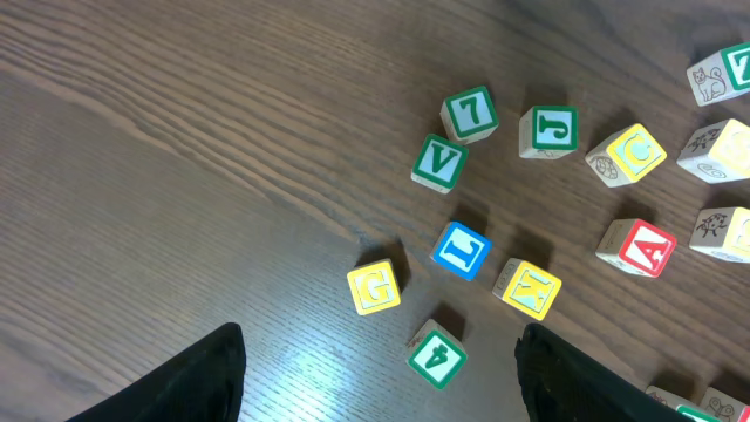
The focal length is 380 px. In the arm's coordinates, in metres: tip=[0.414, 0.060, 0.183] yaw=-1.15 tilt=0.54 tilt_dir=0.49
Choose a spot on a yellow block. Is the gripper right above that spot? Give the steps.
Yellow block: pixel (373, 286)
Where the gripper would land: (384, 282)
Gap right in the image ~ -0.008 m
Gap up in the image ~ -0.003 m
Image right, in the arm's axes = (cos(yaw), sin(yaw)) = (cos(-1.15), sin(-1.15)) = (0.408, -0.913)
Image up, in the arm's axes = (-sin(yaw), cos(yaw)) = (0.913, 0.408)
Move = gap right * image right + gap up * image up = -0.008 * (0.408, -0.913) + (-0.003) * (0.913, 0.408) = (-0.006, 0.006) m
Goal = tip + move = (0.414, 0.060) + (-0.006, 0.006) = (0.408, 0.066) m
Length of the move = sqrt((-0.006)**2 + 0.006**2) = 0.008 m
Lined up (within 0.02 m)? 0.008 < 0.02, so yes
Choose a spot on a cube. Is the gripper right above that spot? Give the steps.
Cube: pixel (466, 111)
Where the gripper would land: (384, 282)
Gap right in the image ~ 0.055 m
Gap up in the image ~ 0.115 m
Image right, in the arm's axes = (cos(yaw), sin(yaw)) = (cos(-1.15), sin(-1.15)) = (0.408, -0.913)
Image up, in the arm's axes = (-sin(yaw), cos(yaw)) = (0.913, 0.408)
Move = gap right * image right + gap up * image up = 0.055 * (0.408, -0.913) + 0.115 * (0.913, 0.408) = (0.127, -0.003) m
Goal = tip + move = (0.414, 0.060) + (0.127, -0.003) = (0.541, 0.057) m
Length of the move = sqrt(0.127**2 + (-0.003)**2) = 0.127 m
Lined up (within 0.02 m)? 0.127 >= 0.02, so no
